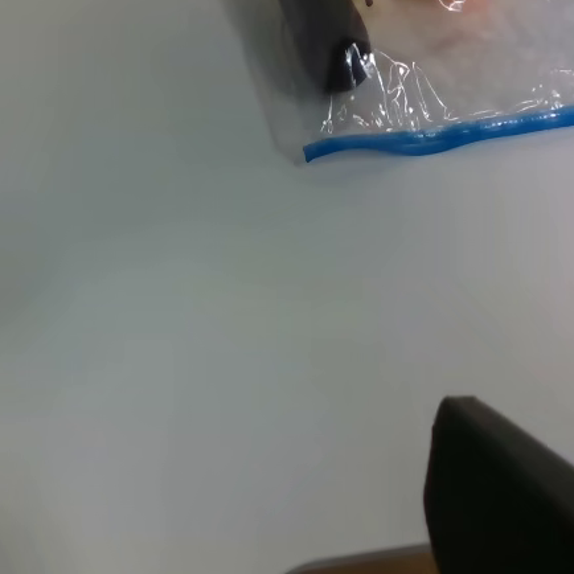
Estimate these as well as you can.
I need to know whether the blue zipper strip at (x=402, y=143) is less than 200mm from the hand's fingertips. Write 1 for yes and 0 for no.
0
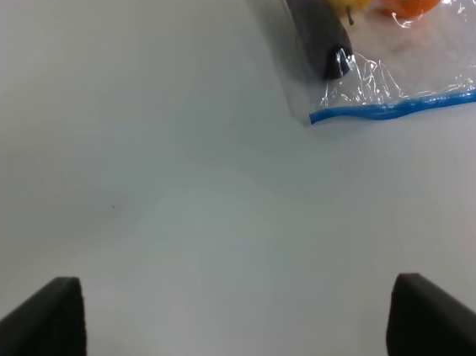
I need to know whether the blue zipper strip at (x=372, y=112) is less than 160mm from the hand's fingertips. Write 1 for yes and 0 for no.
0
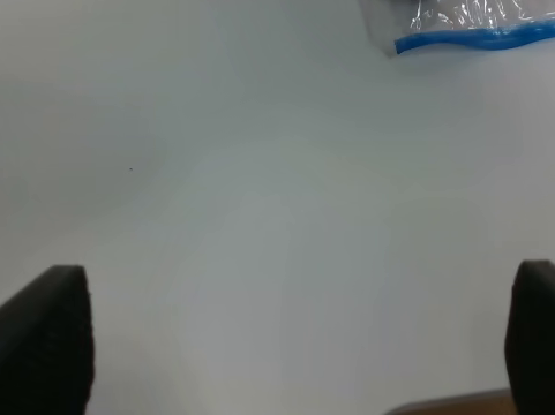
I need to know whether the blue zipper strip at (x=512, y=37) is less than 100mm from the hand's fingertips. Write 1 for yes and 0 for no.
0
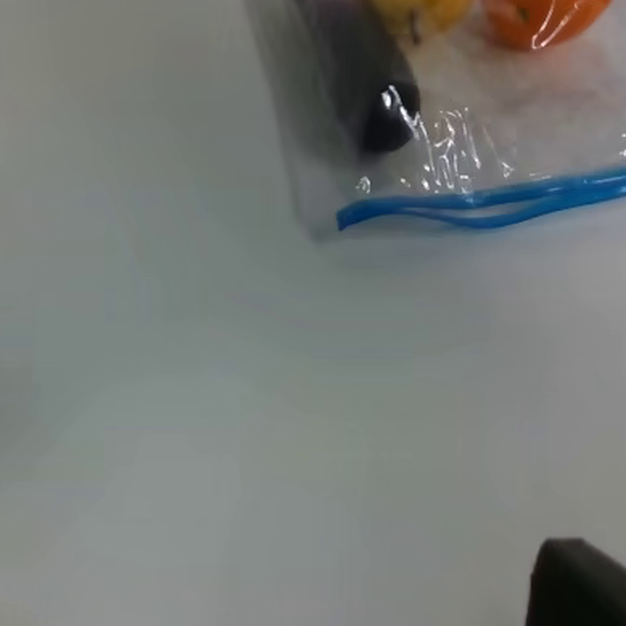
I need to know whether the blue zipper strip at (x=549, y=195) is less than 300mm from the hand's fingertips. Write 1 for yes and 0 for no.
0
